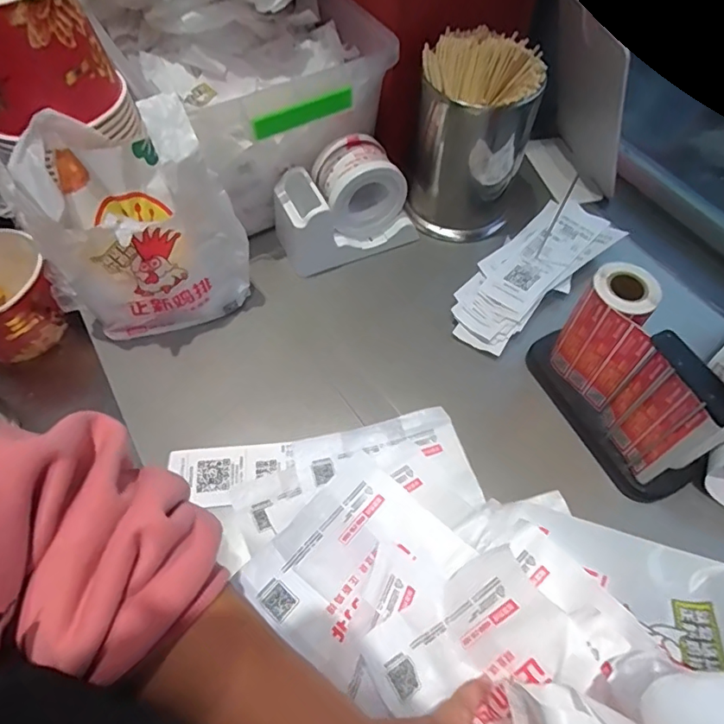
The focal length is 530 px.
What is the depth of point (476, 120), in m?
0.544
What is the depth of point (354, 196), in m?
0.544
